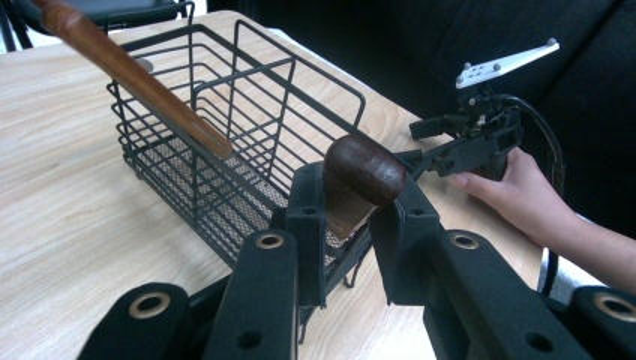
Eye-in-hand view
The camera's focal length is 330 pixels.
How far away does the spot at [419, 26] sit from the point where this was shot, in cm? 117.8 cm from the camera.
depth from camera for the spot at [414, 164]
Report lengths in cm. I'd estimate 35.7 cm.
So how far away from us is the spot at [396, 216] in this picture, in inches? 3.2 in from the camera.
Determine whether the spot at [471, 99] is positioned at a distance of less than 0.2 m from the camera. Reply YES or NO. NO
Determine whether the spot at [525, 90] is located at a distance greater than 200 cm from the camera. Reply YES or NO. NO
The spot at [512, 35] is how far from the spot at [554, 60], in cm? 14.4 cm or so.
